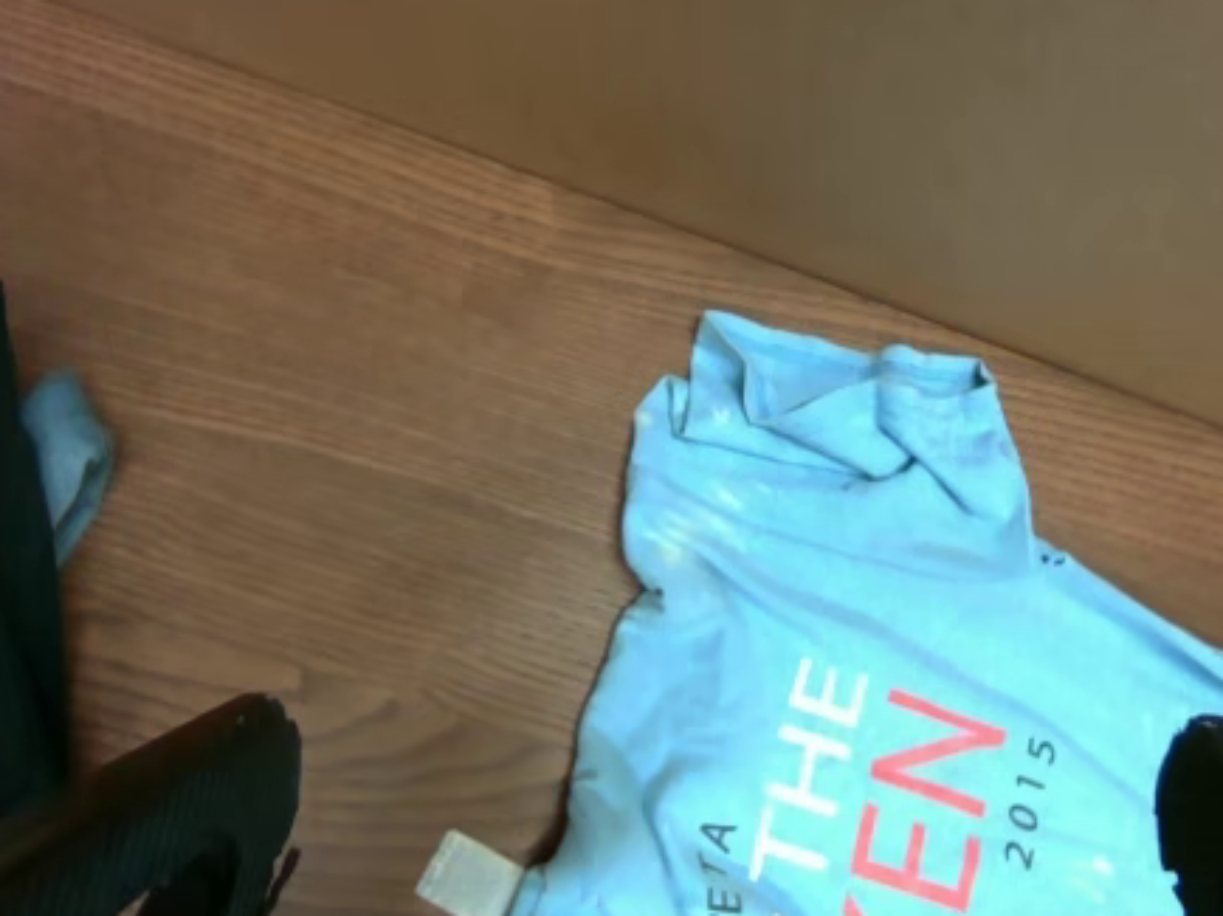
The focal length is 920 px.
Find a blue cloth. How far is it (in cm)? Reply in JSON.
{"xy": [71, 441], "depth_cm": 33.5}
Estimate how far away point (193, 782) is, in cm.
7.8
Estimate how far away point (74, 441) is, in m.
0.336
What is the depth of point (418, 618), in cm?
38.7
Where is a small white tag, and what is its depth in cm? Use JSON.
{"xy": [472, 875], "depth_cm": 36.3}
